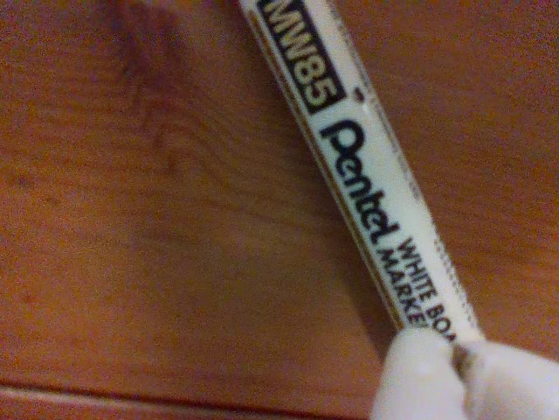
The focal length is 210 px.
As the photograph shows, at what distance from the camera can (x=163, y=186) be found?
79 millimetres
